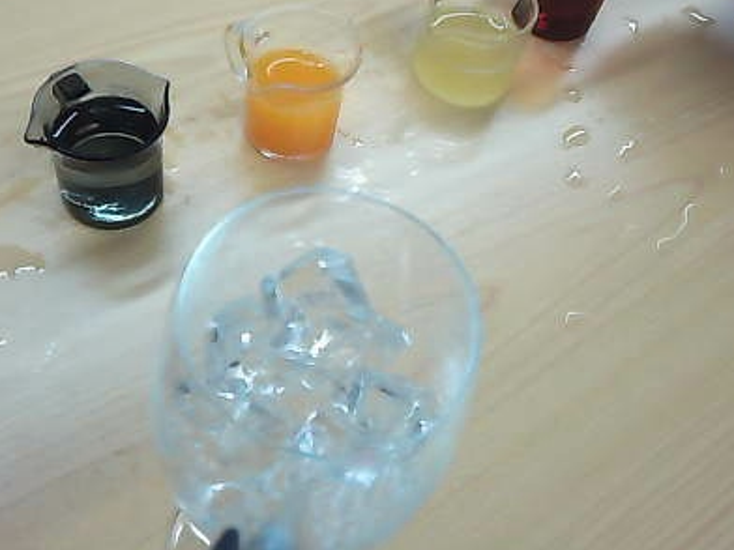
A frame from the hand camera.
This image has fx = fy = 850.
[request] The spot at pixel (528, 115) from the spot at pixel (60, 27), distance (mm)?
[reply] 273 millimeters
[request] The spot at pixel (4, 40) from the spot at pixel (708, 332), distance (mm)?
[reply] 404 millimeters
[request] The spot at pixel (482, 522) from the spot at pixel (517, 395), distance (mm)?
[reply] 62 millimeters
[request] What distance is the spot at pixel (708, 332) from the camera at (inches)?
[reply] 17.2 inches
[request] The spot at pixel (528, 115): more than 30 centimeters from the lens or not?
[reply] yep
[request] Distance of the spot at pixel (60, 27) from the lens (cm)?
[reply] 47.1 centimeters
